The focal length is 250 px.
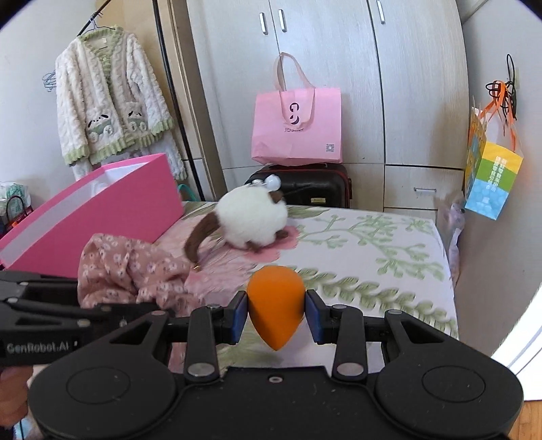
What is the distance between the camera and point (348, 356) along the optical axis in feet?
0.210

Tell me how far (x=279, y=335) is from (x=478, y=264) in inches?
32.77

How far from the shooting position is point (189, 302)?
0.540ft

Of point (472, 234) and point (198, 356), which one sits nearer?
point (198, 356)

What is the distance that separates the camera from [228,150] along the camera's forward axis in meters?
1.040

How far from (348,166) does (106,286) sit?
938 millimetres

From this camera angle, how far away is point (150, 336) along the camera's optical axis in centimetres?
7.1

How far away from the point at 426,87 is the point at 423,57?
11.7cm

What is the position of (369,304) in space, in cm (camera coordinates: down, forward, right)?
(5.6, 20.7, 8.2)

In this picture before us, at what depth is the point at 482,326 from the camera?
1.706 feet

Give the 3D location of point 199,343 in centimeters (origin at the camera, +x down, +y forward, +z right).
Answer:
(3.2, 7.2, -2.4)

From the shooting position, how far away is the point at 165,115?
1.008m

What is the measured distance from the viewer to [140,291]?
147mm

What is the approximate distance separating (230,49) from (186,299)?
3.280ft

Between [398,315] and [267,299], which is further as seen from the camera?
[267,299]

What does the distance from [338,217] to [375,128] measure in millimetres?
665

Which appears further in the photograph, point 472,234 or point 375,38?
point 472,234

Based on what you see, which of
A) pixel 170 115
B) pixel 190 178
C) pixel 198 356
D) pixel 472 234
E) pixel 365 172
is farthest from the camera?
pixel 190 178

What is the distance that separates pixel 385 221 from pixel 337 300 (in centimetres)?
15.1

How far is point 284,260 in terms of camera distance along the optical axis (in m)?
0.272

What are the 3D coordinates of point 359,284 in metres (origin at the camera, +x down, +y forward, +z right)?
(0.042, 0.227, 0.080)

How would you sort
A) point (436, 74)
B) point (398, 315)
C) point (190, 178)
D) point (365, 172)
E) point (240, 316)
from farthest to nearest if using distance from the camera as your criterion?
1. point (190, 178)
2. point (365, 172)
3. point (436, 74)
4. point (240, 316)
5. point (398, 315)

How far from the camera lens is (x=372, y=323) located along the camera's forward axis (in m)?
0.090
